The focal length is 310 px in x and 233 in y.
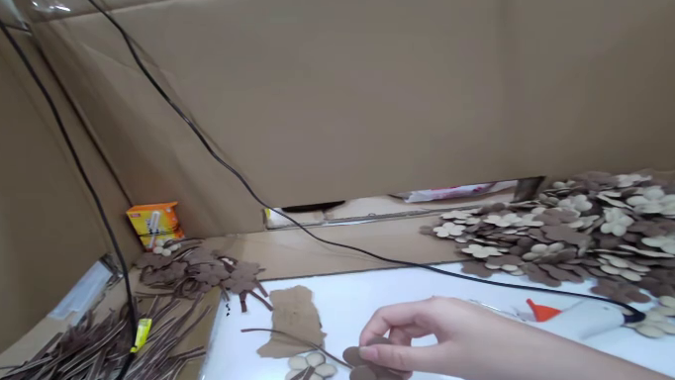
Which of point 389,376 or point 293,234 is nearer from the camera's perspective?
point 389,376

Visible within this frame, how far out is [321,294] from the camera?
37.6cm

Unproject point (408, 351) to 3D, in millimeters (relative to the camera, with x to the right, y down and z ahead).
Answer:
(44, 131, 178)

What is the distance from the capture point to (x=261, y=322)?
12.90 inches

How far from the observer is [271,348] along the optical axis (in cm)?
28.7

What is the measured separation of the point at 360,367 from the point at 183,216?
1.555 feet

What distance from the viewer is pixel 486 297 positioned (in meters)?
0.366

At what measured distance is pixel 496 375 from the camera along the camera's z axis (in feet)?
0.505

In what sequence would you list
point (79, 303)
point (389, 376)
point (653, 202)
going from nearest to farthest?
point (389, 376) → point (79, 303) → point (653, 202)

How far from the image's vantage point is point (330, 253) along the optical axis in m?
0.472

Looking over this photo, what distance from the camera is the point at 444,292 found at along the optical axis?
376 mm

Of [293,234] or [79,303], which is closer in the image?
[79,303]

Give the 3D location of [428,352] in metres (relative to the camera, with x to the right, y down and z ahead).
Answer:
(0.054, 0.128, 0.173)

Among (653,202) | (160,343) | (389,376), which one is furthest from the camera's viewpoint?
(653,202)

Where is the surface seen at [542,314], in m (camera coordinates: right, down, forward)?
(0.201, 0.165, 0.315)

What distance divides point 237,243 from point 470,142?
1.446 ft

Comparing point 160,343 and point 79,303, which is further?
point 79,303

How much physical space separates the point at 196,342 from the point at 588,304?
404 mm

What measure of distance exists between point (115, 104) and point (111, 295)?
1.215ft

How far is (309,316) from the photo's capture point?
0.332 metres

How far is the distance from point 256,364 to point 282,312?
0.087 metres

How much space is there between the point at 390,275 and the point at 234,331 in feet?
0.720

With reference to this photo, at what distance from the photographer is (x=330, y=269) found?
17.02 inches
